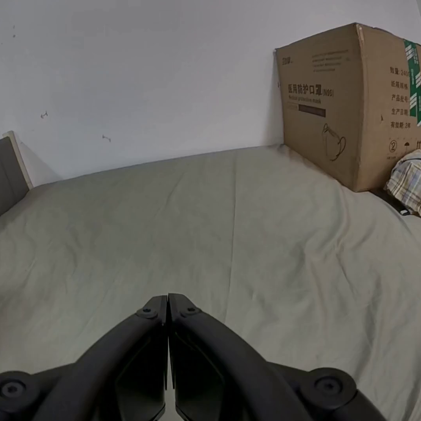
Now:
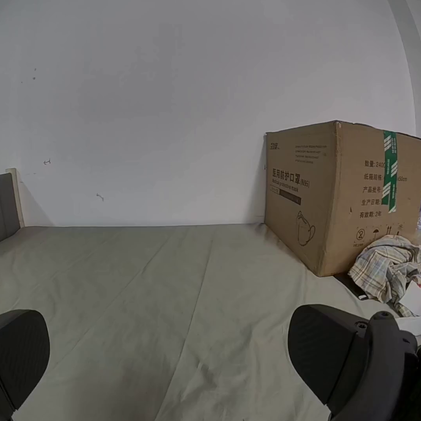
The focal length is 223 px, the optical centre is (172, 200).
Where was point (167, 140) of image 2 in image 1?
[169, 66]
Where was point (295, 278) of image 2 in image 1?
[332, 193]
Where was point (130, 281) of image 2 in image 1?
[154, 215]
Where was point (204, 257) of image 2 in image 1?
[230, 180]
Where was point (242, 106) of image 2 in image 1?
[246, 22]
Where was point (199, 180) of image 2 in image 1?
[210, 104]
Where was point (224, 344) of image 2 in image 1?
[275, 268]
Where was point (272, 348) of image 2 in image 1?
[328, 267]
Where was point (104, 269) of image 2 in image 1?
[123, 208]
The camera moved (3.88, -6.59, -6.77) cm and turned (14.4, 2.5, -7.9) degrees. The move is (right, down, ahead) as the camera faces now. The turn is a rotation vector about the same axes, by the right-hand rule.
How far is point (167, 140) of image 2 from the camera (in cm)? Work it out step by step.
Match in image 1: (169, 66)
Lens distortion: too large to triangulate
Depth ≈ 110.9 cm
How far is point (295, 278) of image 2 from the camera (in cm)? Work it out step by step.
Match in image 1: (332, 193)
Lens distortion: too large to triangulate
Depth ≈ 60.5 cm
